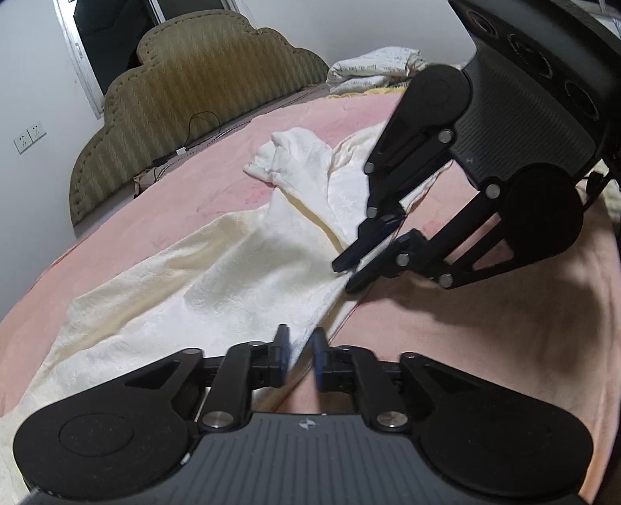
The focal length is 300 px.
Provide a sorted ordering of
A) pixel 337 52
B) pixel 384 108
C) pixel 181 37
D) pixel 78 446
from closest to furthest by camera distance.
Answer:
pixel 78 446, pixel 384 108, pixel 181 37, pixel 337 52

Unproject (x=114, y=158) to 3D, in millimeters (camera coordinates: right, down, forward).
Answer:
(-949, -472, 1187)

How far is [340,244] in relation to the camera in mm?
210

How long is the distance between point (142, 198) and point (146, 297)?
0.531 metres

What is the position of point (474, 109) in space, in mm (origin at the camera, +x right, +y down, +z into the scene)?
(81, -72, 121)

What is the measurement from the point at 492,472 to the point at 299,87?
7.123 ft

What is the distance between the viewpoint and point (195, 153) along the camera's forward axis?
4.115 ft

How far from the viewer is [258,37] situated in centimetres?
155.1

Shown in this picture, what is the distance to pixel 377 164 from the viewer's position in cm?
17.0

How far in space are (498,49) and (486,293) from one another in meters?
0.138

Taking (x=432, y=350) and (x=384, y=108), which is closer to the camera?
(x=432, y=350)

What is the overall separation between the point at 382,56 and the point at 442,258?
3.882 feet

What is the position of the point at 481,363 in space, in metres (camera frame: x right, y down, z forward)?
(0.088, 0.055, 0.128)

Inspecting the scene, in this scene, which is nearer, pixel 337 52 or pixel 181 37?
pixel 181 37

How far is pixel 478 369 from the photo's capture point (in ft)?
0.413

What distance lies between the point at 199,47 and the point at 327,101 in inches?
43.51

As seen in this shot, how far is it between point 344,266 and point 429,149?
88 millimetres

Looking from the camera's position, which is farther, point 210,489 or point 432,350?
point 432,350

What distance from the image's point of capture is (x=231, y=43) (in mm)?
1451

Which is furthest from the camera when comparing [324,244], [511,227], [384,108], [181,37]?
[181,37]

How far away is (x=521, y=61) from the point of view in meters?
0.092

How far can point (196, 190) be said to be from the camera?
53.8 cm

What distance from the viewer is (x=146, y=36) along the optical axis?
3.659 feet
